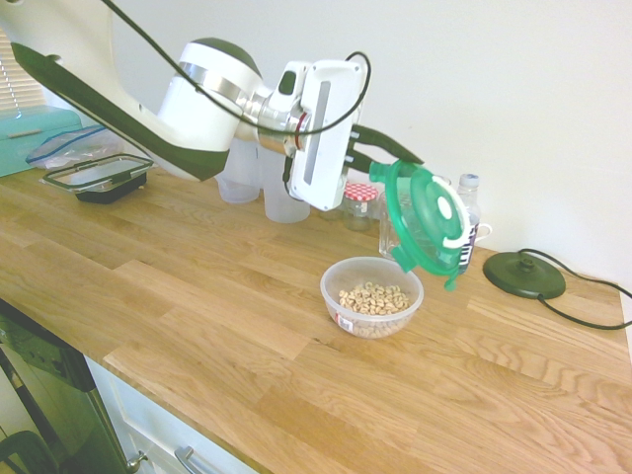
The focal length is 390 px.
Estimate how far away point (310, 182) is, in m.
0.557
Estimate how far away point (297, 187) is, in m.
0.571
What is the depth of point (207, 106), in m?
0.469
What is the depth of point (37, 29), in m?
0.295
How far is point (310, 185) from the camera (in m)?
0.559
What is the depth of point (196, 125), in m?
0.468
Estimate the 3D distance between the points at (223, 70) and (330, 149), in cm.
16.4
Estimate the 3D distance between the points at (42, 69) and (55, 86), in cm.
1.6
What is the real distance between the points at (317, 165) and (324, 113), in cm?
7.1
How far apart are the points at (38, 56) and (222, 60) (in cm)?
19.9
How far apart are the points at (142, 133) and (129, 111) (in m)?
0.029
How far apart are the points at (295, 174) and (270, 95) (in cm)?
11.3
